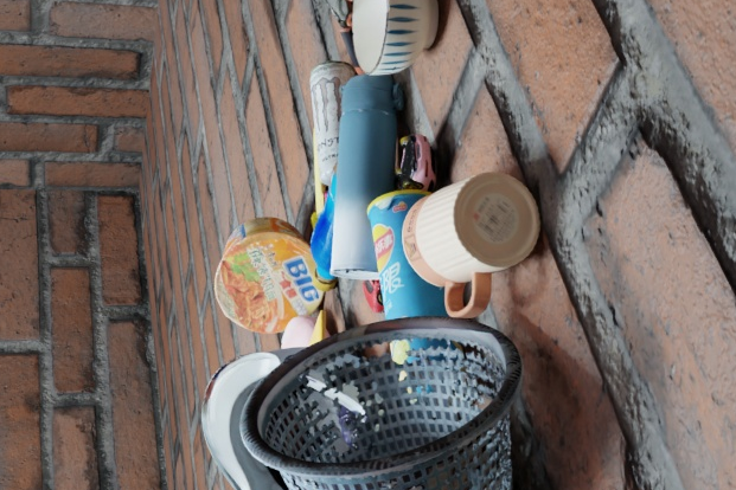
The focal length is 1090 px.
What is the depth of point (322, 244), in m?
1.454
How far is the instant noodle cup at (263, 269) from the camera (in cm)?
152.2
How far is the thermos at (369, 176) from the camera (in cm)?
116.3
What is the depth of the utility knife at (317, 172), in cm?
148.7
